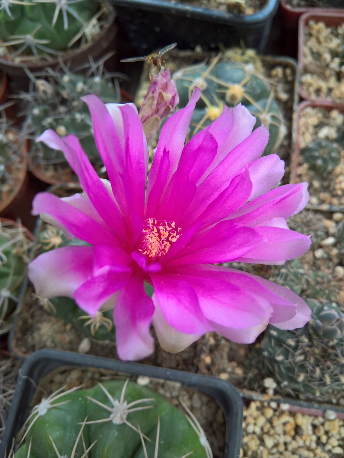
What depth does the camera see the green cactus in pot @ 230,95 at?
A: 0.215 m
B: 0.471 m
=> A
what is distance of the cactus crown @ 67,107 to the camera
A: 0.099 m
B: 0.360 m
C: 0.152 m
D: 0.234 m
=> D
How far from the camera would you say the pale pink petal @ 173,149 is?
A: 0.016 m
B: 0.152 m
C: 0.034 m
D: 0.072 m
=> B
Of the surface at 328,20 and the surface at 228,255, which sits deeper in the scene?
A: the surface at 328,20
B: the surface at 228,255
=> A
